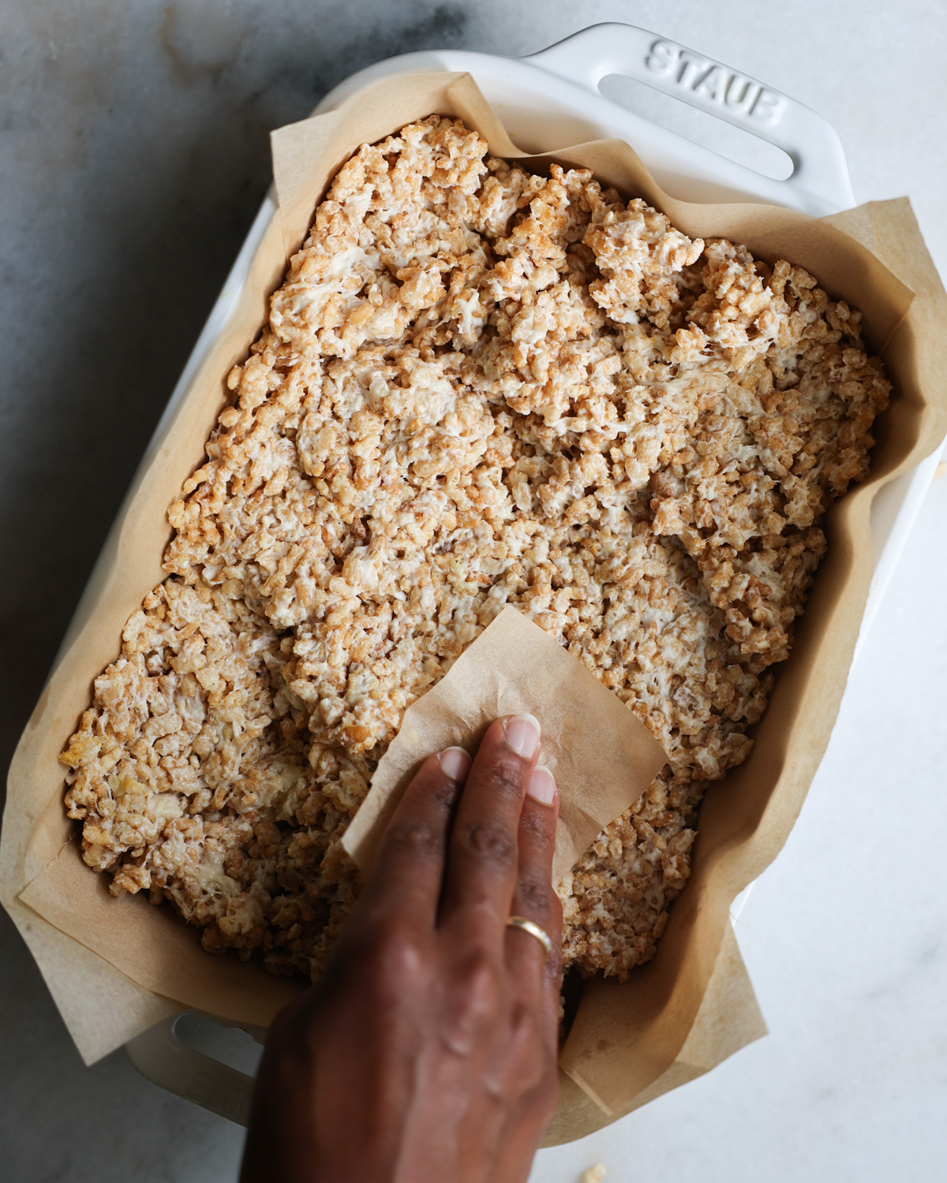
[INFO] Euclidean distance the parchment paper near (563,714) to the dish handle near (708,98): 21.1 centimetres
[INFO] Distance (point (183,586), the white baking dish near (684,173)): 22.1 centimetres
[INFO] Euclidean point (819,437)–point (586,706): 12.0 centimetres
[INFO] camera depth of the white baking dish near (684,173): 43.3 centimetres
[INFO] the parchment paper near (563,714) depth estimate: 43.4 centimetres
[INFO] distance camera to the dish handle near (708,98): 43.2 centimetres
